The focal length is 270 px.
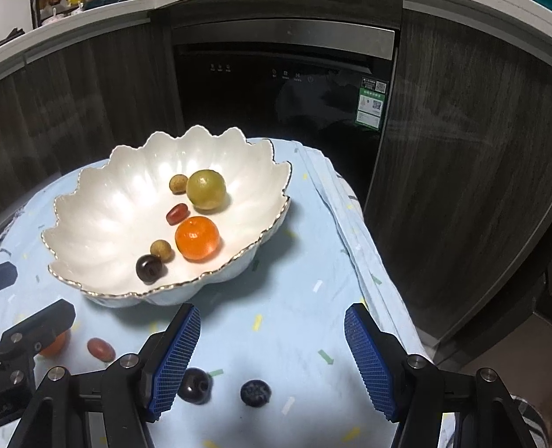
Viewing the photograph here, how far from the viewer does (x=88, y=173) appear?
298mm

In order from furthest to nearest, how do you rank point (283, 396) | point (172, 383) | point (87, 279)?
point (87, 279)
point (283, 396)
point (172, 383)

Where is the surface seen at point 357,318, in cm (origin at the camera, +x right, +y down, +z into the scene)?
(3.3, 3.8, 10.1)

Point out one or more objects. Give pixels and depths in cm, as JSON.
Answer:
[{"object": "white scalloped bowl", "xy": [110, 212], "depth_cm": 31.3}, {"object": "dark cherry", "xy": [193, 385], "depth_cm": 16.1}, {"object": "cloth-covered table", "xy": [294, 282], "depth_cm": 24.9}, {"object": "blueberry", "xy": [255, 393], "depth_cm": 16.5}]

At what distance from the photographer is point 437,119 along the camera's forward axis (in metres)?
0.332

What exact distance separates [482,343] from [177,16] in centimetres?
101.5

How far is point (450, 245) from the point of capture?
42.5 cm

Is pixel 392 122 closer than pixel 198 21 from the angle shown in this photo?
Yes

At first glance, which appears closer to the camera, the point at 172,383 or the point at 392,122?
the point at 172,383

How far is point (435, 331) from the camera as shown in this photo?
0.557 metres

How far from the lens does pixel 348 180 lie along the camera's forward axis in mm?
512

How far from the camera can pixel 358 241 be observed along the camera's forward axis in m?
0.283

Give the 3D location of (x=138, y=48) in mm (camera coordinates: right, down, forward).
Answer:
(-370, -487, 553)

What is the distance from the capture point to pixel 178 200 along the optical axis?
339 millimetres

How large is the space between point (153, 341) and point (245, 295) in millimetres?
163

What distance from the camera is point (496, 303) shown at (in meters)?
0.388

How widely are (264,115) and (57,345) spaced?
0.550 meters

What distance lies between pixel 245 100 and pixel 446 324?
27.78 inches
